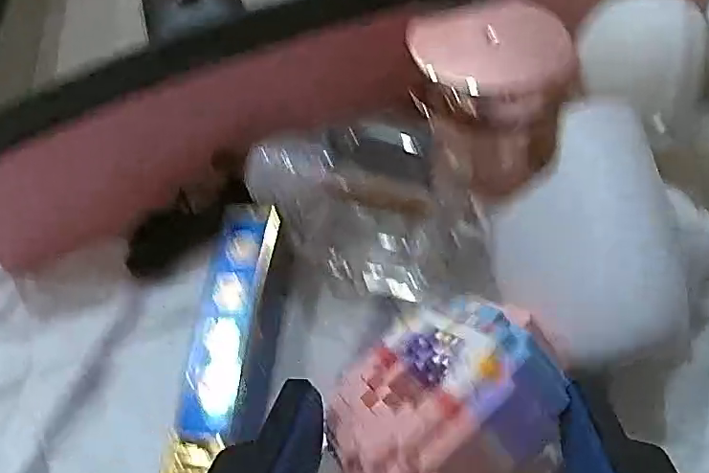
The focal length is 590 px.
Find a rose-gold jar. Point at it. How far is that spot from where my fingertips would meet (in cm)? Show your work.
Where the fingertips would meet: pixel (434, 395), depth ~ 13.1 cm
Rose-gold jar: pixel (499, 63), depth ~ 14.2 cm
Ahead = object depth - fingertip depth = 14.2 - 13.1 = 1.1 cm
Right of the fingertips ~ 1.6 cm
Down from the fingertips ~ -7.9 cm
Distance = sqrt(ahead**2 + right**2 + down**2) = sqrt(1.1**2 + 1.6**2 + (-7.9)**2) = 8.1 cm
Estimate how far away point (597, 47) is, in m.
0.141
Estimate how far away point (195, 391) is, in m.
0.122
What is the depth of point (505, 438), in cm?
10.2
